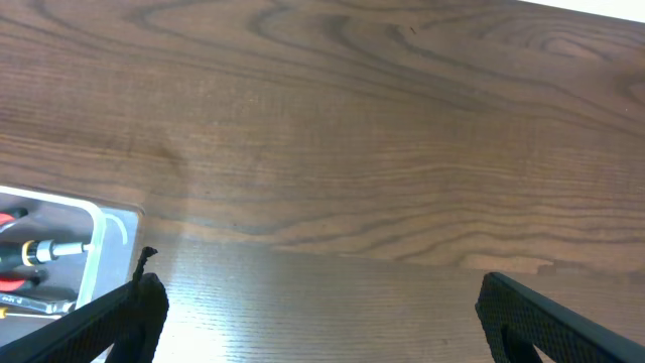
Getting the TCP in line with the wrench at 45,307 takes 29 cm to the left and 19 cm down.
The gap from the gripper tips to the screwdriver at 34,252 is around 39 cm.
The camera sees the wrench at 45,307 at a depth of 34 cm.
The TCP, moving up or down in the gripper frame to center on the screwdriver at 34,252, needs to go 14 cm down.
